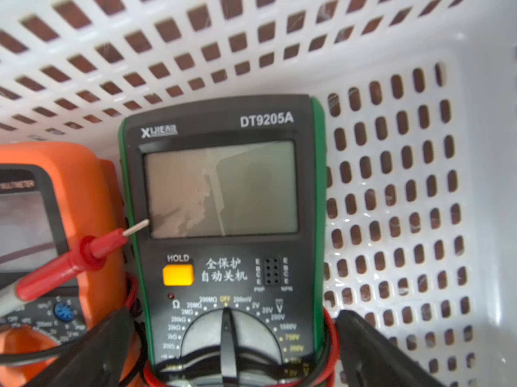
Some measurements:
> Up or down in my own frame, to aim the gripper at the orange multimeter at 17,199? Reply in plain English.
In gripper coordinates, the vertical direction toward the orange multimeter at 17,199 is up.
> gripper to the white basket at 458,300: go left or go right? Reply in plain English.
To center on the white basket at 458,300, the arm must translate right.
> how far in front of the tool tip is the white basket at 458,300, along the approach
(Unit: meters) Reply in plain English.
Looking down the gripper's axis, the fingertips are behind the white basket at 458,300 by 0.020 meters.
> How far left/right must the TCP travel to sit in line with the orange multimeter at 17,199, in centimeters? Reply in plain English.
In the left-right direction, the orange multimeter at 17,199 is displaced from the claw by 8.1 centimeters left.
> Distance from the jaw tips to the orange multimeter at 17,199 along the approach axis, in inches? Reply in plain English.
The gripper's remaining advance to be level with the orange multimeter at 17,199 is 0.4 inches.
